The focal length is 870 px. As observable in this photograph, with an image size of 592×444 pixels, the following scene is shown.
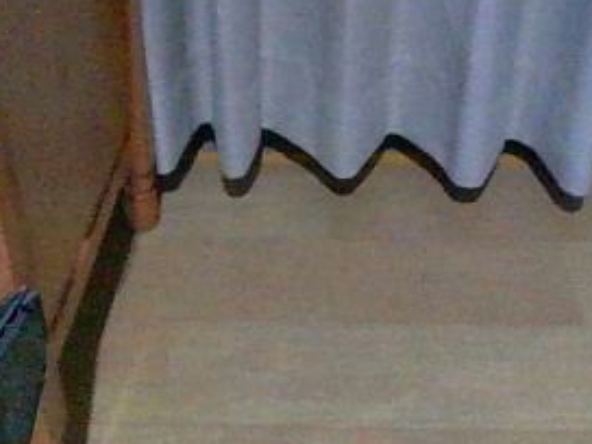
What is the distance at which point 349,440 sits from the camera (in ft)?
2.51

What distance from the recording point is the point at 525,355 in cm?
83.9

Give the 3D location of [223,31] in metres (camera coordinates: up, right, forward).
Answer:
(0.201, -0.077, 0.900)

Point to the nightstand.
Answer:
[18,7]

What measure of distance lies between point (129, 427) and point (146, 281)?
0.19m

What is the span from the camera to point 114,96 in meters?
0.81

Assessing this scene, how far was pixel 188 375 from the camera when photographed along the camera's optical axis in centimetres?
82.4

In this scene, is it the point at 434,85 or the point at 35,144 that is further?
the point at 434,85

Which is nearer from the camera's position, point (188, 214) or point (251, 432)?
point (251, 432)

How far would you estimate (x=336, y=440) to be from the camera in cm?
76.5

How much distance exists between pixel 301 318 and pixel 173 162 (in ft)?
0.86

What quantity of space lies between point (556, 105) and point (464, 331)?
28.6 centimetres

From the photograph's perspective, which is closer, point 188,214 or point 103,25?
point 103,25

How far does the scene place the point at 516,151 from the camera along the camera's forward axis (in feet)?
3.63

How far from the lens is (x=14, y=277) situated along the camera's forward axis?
0.54m

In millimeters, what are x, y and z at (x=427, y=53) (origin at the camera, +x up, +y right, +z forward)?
(184, 143, 927)

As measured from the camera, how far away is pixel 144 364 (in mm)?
834

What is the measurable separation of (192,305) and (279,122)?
0.792ft
